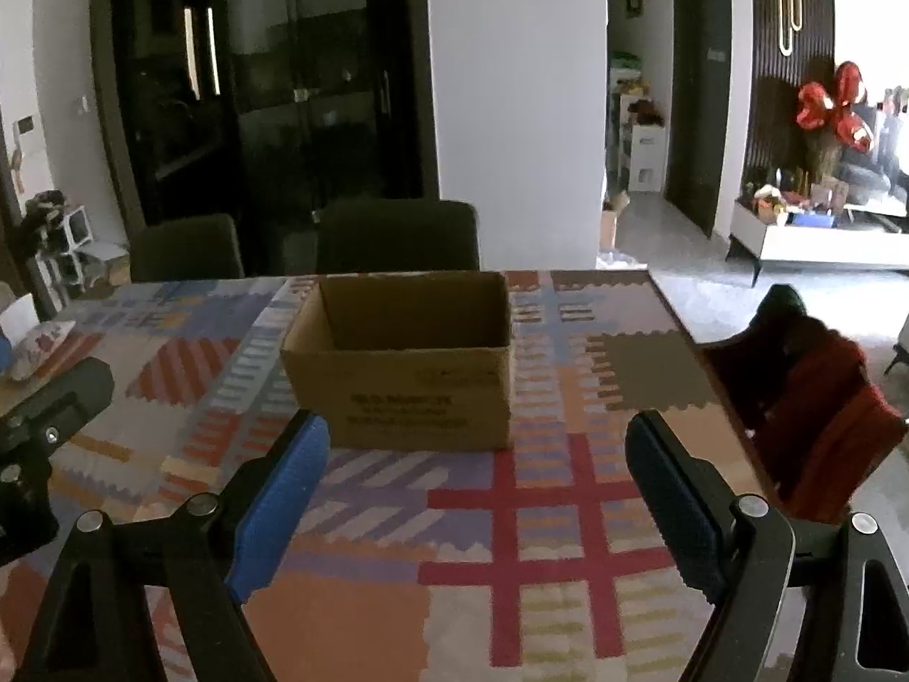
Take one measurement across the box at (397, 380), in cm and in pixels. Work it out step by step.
Physical size ≈ 20.7 cm
Edges: (397, 274), (397, 449)
Apparent size = 449 - 274 = 175 px
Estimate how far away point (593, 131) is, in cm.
146.3
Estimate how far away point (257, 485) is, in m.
0.080
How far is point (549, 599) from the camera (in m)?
0.319
